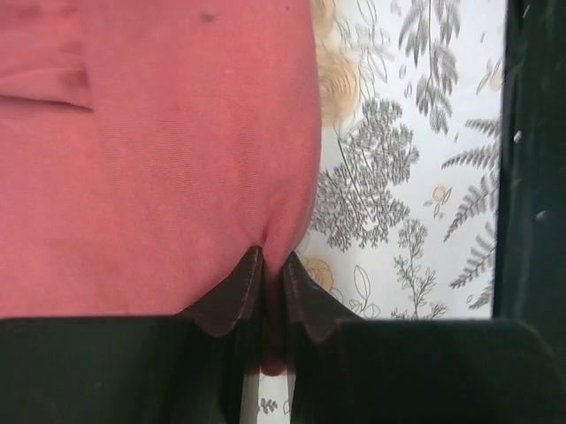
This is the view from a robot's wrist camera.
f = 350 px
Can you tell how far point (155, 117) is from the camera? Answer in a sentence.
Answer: Relative to the camera, point (155, 117) sits at a depth of 5.9 inches.
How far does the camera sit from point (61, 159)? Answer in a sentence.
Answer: The z-distance from the camera to point (61, 159) is 6.2 inches.
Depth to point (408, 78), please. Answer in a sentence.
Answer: Measured from the camera, point (408, 78) is 7.5 inches away.
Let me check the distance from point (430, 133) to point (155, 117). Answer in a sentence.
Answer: The distance of point (430, 133) from point (155, 117) is about 5.8 inches.
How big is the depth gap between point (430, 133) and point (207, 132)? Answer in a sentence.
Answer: The camera's distance to point (430, 133) is greater than its distance to point (207, 132) by 1.9 inches.
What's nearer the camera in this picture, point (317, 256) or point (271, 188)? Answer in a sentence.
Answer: Looking at point (317, 256) and point (271, 188), the camera sits closer to point (271, 188).
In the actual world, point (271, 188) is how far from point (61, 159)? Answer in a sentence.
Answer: The estimated distance from point (61, 159) to point (271, 188) is 3.9 inches.
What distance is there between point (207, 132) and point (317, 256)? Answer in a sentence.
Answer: distance from point (207, 132) to point (317, 256) is roughly 3.6 inches
